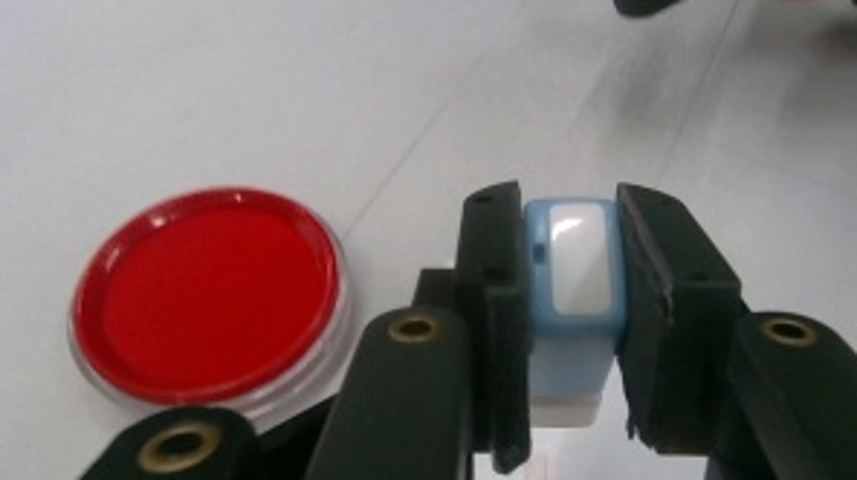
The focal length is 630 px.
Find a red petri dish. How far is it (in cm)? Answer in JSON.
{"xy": [209, 302], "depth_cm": 18.8}
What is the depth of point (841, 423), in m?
0.062
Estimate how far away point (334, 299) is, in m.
0.191
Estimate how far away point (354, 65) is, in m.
0.267
